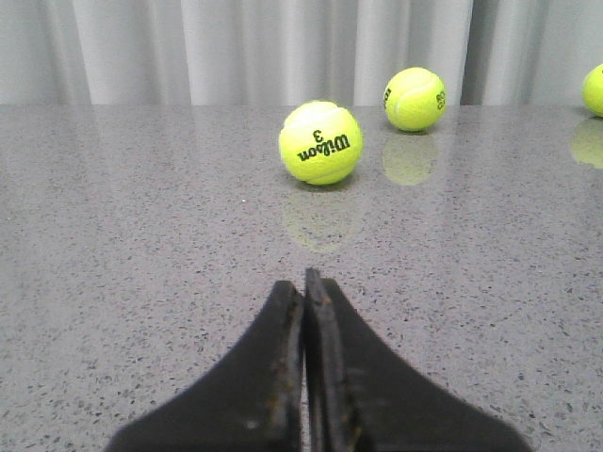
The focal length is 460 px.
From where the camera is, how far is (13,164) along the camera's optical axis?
437mm

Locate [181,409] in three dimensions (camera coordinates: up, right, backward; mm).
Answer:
(-27, -16, -62)

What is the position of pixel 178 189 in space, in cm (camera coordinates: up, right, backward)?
(1.3, -10.1, -37.8)

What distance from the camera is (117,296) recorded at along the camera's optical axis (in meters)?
0.25

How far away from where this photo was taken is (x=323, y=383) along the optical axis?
0.09 m

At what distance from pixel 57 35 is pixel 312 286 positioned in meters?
0.65

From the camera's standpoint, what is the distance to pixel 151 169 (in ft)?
1.38

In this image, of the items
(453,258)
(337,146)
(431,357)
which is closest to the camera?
(431,357)

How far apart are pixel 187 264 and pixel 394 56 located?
44.2 cm

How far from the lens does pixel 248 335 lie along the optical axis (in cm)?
8.8

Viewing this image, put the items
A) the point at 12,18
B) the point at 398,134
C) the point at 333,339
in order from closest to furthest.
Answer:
the point at 333,339 → the point at 398,134 → the point at 12,18

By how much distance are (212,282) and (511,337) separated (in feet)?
0.51

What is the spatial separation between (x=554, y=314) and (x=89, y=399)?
0.22 meters

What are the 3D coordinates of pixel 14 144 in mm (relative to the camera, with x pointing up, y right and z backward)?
(64, -304, -493)

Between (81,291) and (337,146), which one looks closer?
(81,291)

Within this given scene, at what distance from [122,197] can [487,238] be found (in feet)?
0.89

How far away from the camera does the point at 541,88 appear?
63.1 centimetres

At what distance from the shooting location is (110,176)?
0.41 meters

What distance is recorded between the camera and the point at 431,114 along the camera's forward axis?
490 millimetres

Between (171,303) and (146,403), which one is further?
(171,303)

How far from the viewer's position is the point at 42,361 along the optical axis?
0.21m

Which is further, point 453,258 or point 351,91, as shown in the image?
point 351,91

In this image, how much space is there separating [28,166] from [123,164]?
3.44 inches
